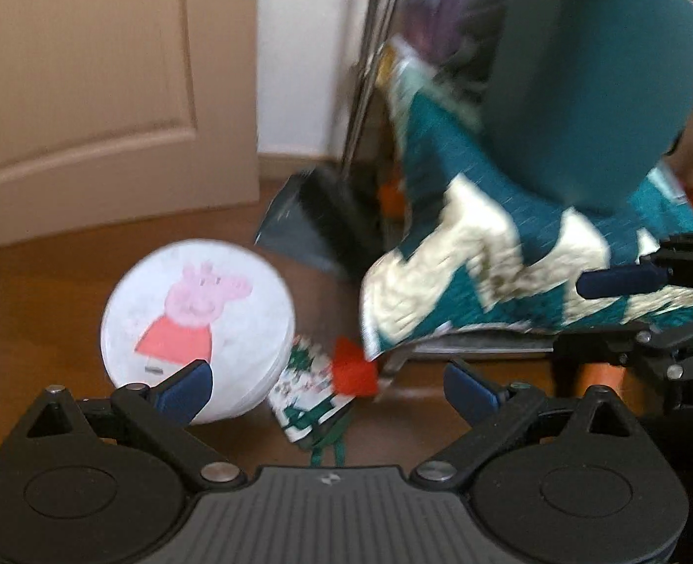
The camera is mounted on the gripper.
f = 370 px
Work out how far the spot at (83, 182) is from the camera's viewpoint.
It's about 64.2 cm away.
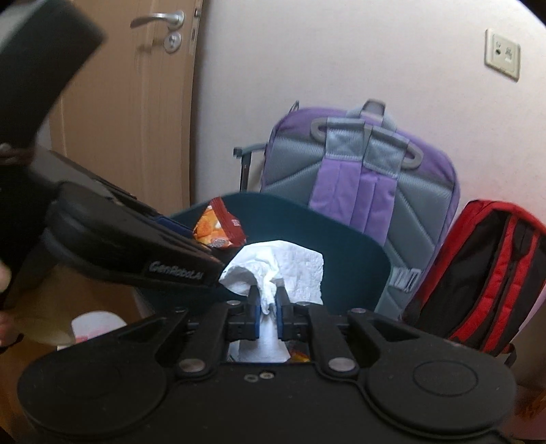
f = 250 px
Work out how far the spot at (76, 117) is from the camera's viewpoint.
It's about 64.9 cm away.
